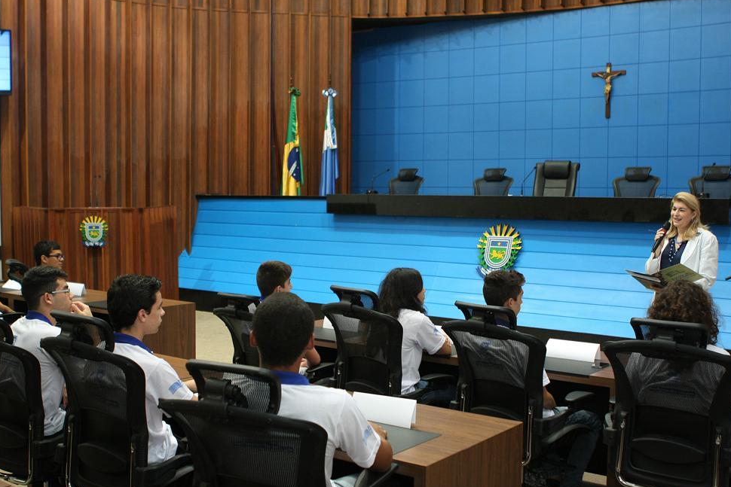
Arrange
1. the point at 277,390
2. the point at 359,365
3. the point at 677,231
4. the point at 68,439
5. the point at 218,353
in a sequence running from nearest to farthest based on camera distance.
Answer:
1. the point at 277,390
2. the point at 68,439
3. the point at 359,365
4. the point at 677,231
5. the point at 218,353

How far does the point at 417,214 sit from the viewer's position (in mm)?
7380

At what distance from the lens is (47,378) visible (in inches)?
118

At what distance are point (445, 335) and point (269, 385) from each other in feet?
6.58

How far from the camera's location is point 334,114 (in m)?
10.5

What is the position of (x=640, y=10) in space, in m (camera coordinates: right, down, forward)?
(3.29, -2.79, 9.33)

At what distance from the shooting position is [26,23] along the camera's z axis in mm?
8874

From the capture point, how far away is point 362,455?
1979 mm

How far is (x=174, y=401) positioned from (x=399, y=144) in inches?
370

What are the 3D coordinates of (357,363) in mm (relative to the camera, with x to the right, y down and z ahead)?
(-37, 570, 3675)

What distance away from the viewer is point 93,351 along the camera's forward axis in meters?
2.42

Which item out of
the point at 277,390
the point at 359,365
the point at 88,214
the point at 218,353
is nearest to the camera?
the point at 277,390

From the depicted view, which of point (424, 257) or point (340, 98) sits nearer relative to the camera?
point (424, 257)

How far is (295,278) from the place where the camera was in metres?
8.29

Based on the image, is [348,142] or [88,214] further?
[348,142]

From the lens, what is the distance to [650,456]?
2.85 meters

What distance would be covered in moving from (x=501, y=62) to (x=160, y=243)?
495cm

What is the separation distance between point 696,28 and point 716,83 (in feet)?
2.25

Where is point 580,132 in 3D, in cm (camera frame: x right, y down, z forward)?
(270, -139, 976)

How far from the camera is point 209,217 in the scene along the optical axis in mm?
9240

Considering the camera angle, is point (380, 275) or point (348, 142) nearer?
point (380, 275)

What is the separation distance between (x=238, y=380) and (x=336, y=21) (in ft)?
30.0

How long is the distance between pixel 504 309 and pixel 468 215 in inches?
159
